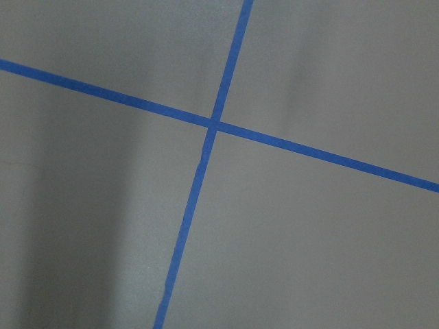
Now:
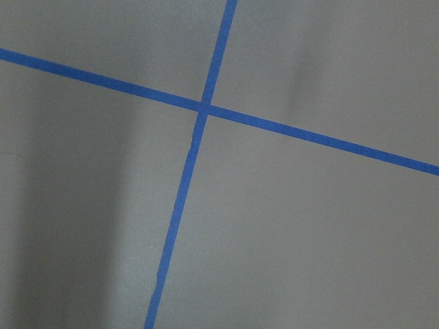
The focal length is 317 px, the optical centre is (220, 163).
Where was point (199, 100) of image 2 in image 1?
[209, 117]
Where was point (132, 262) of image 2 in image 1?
[141, 271]
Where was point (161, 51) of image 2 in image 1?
[174, 70]
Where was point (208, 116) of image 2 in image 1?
[218, 132]
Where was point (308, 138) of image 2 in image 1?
[312, 154]
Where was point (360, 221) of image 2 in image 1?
[361, 234]
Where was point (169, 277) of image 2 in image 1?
[176, 286]
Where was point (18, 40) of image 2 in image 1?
[39, 57]
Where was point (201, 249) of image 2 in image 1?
[208, 259]
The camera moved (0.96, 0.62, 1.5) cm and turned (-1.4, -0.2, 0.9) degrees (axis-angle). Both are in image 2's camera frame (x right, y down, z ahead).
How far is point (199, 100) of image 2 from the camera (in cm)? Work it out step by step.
Match in image 1: (209, 117)
Lens distortion: small
Without the rotation = (209, 117) rotated by (1.4, 0.2, -0.9) degrees = (209, 109)
Shift in x = 209 - 199 = 10 px
Pixels from centre = 209 - 220 = -11 px
Depth = (focal length * move right - pixels from centre * move ahead) / shift = (317 * 0.96 - (-11) * 1.5) / 10 = (304.32 - (-16.5)) / 10 = 320.82 / 10 = 32.1 cm
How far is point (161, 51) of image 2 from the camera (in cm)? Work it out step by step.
Match in image 1: (174, 70)
Lens distortion: small
Without the rotation = (174, 70) rotated by (1.4, 0.2, -0.9) degrees = (173, 62)
Shift in x = 173 - 161 = 12 px
Pixels from centre = 173 - 220 = -47 px
Depth = (focal length * move right - pixels from centre * move ahead) / shift = (317 * 0.96 - (-47) * 1.5) / 12 = (304.32 - (-70.5)) / 12 = 374.82 / 12 = 31.2 cm
